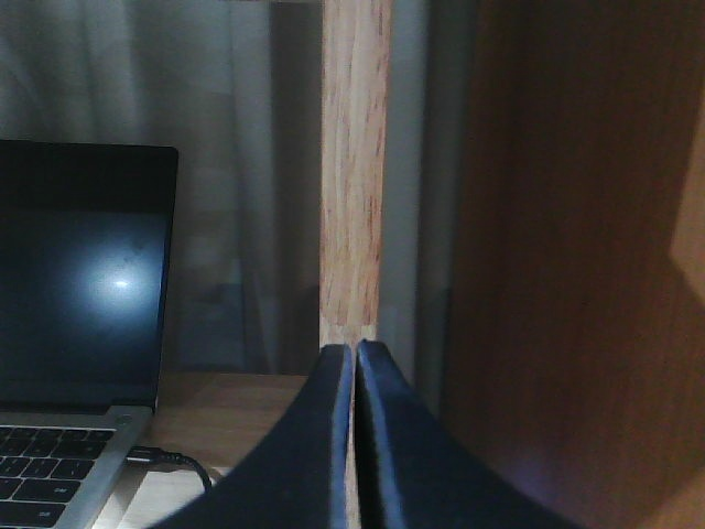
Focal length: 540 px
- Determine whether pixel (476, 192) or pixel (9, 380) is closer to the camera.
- Pixel (9, 380)
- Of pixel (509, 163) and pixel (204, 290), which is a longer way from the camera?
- Pixel (204, 290)
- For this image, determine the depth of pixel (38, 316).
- 17.7 in
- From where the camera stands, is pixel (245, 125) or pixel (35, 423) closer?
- Pixel (35, 423)
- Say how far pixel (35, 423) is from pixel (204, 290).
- 8.9 in
